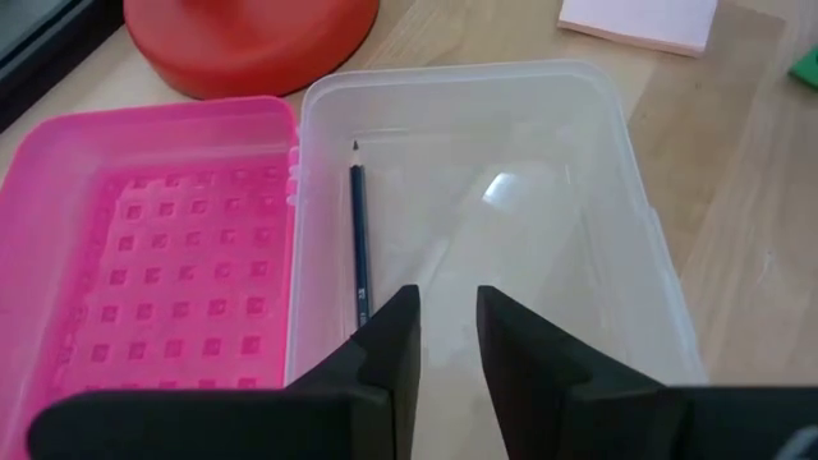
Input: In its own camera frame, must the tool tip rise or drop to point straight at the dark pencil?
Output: up
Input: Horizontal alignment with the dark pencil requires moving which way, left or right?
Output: left
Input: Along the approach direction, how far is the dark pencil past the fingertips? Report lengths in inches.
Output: 3.8 in
